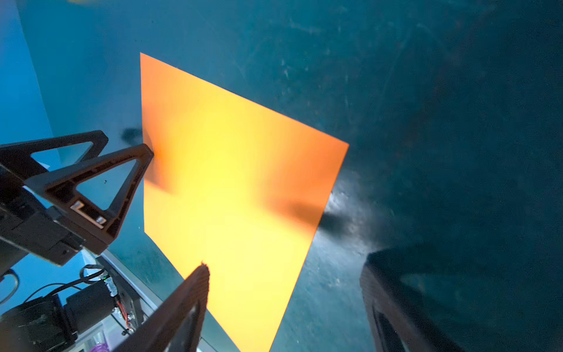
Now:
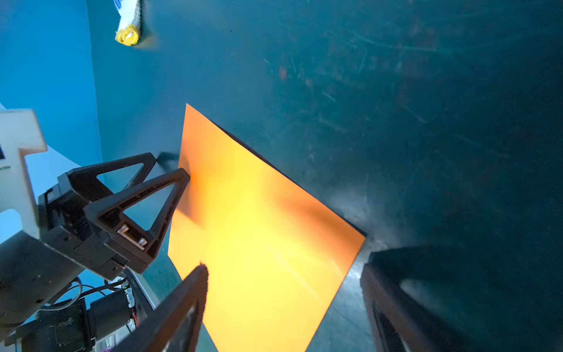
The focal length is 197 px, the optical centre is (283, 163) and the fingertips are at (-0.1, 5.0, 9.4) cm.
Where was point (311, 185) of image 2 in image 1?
[288, 107]
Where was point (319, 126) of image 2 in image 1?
[290, 34]
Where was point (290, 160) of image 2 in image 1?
[263, 85]
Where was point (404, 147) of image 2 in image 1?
[385, 31]
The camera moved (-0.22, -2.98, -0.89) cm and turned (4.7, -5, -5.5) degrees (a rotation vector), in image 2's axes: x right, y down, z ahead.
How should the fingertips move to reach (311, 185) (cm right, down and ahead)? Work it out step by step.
Match in image 1: (288, 107)
Lens distortion: small, but non-square pixels can throw off triangulation
Estimated depth ≈ 11.1 cm
Right of the camera = (x - centre x) · depth / focal length = (311 - 283) · 11.1 / 197 = 1.6 cm
Down from the camera = (y - centre y) · depth / focal length = (185 - 163) · 11.1 / 197 = 1.2 cm
Offset = (right, down, depth) - fingertips = (1.6, 1.2, 11.1) - (-0.1, 5.0, 9.4) = (1.7, -3.8, 1.7) cm
Would closing now pinch that exact spot? no
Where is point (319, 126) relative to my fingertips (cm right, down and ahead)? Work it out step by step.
Match in image 1: (290, 34)
Lens distortion: small
With the camera's turn undone = (290, 34) rotated by (-4.7, 5, 5.5) degrees = (318, 57)
Shift in y = 57 - 126 = -69 px
Pixels from centre = 57 - 163 = -106 px
Depth = (focal length · move down - pixels from centre · move ahead) / shift = (197 · (-2.98) - (-106) · (-0.89)) / (-69) = (-587.06 - 94.34) / (-69) = -681.4 / (-69) = 9.9 cm
Right of the camera ≈ 1.8 cm
Down from the camera ≈ -1.7 cm
Offset = (right, down, depth) - fingertips = (1.8, -1.7, 9.9) - (-0.1, 5.0, 9.4) = (1.9, -6.7, 0.5) cm
Would closing now pinch that exact spot? no
